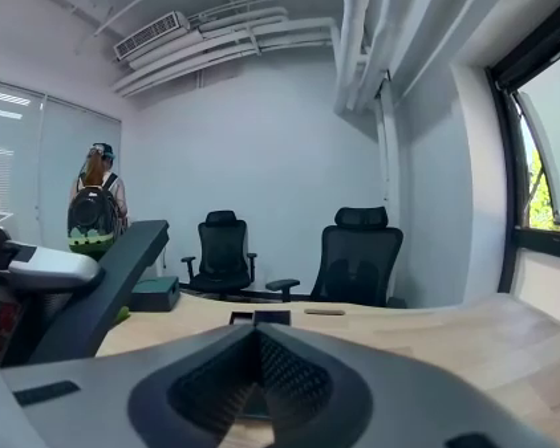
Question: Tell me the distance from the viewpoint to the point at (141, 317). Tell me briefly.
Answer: Roughly 0.45 m.

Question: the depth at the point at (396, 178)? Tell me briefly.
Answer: Looks like 1.35 m.

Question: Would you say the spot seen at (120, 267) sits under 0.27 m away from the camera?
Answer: yes

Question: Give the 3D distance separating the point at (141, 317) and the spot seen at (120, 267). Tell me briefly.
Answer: Looks like 0.46 m.

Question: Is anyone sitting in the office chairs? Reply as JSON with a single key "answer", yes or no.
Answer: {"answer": "no"}

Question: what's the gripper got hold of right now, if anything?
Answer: nothing that I can see

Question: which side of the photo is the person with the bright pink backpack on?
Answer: left side, but the backpack is black and green

